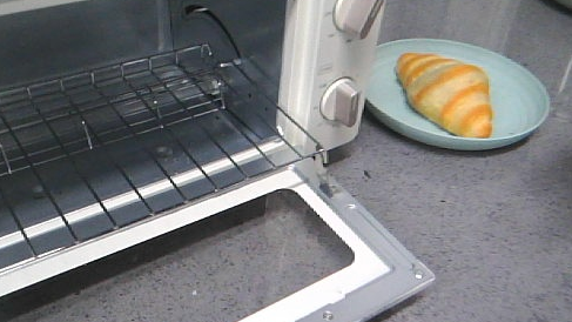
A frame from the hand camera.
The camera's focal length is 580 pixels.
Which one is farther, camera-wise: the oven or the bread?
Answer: bread
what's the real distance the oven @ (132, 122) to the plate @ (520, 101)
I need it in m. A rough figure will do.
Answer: 0.40
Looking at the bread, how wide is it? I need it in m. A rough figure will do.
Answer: 0.10
